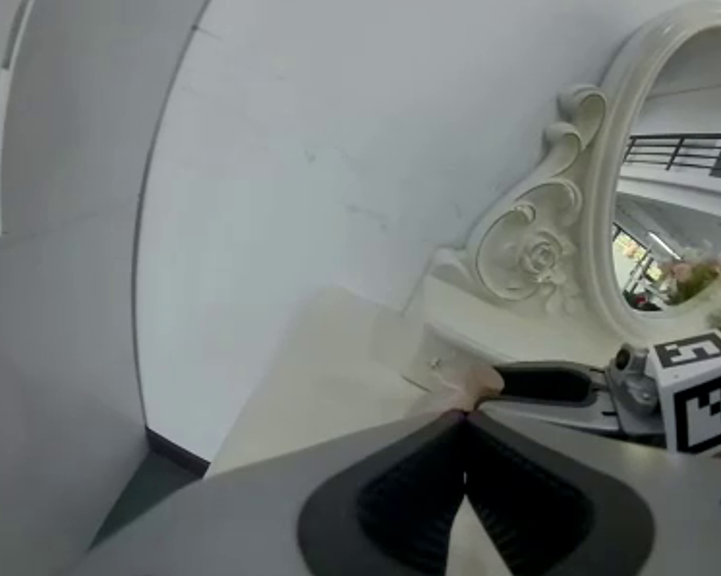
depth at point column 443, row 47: 292 mm
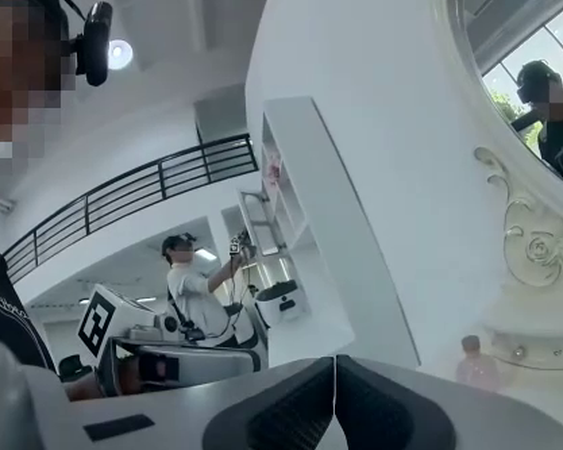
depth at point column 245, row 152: 3194 mm
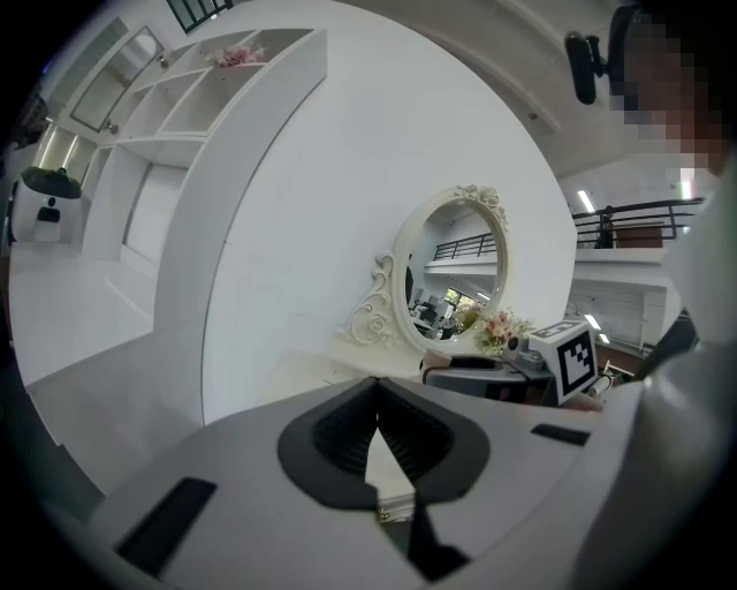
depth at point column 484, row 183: 585 mm
